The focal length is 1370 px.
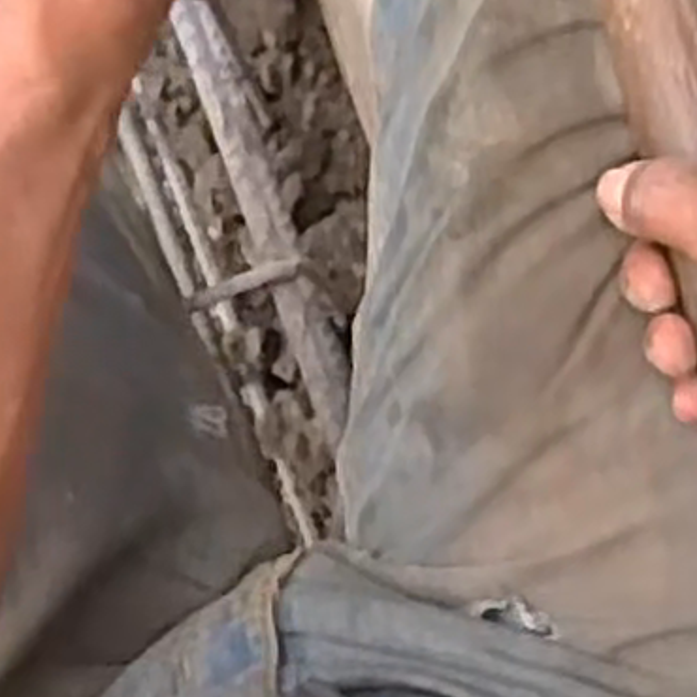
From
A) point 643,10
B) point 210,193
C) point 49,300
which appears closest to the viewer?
point 49,300

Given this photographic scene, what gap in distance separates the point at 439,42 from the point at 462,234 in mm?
68

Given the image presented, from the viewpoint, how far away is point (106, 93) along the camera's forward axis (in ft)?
1.17

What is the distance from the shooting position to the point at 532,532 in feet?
1.43

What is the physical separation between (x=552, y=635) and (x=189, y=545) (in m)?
0.13

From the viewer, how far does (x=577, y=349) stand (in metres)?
0.43

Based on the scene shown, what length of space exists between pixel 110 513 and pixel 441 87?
18.0 centimetres

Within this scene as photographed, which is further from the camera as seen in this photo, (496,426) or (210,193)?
(210,193)

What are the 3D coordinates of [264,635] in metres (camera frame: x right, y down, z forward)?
(-0.025, 0.089, 0.436)

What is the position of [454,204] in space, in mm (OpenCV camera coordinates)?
(35, -47, 450)

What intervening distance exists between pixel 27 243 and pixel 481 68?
168 millimetres

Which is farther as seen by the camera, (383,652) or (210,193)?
(210,193)

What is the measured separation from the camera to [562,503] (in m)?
0.43

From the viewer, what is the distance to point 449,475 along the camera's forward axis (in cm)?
45.4

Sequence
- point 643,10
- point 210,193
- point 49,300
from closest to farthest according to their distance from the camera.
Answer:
point 49,300 < point 643,10 < point 210,193

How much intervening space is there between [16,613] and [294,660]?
0.302ft

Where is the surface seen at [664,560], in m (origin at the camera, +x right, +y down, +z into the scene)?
(0.098, 0.066, 0.421)

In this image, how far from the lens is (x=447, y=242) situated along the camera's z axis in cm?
45.2

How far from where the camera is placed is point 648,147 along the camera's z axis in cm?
41.6

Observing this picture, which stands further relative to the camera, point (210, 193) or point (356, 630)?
point (210, 193)

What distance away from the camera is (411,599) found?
438 mm

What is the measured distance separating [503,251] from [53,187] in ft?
0.49

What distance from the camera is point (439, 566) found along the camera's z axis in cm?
45.1
